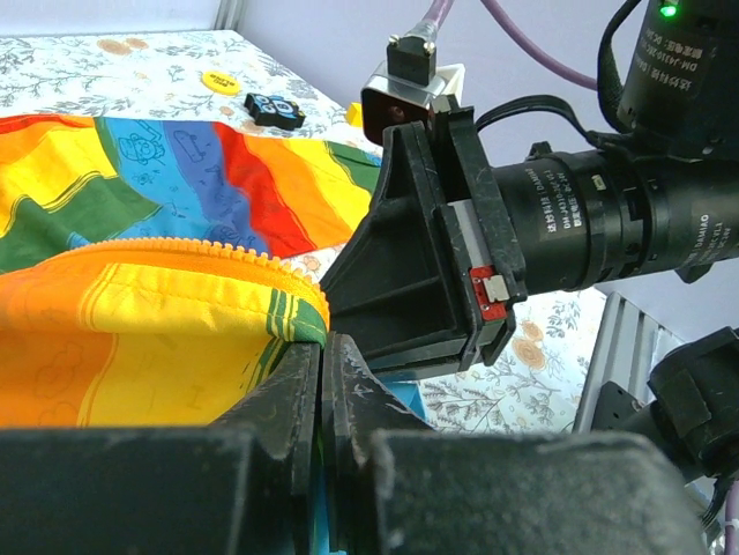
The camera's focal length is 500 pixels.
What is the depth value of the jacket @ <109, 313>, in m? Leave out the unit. 0.124
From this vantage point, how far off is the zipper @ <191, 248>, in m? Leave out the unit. 0.136
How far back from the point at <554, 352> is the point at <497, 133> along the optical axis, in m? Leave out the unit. 0.151
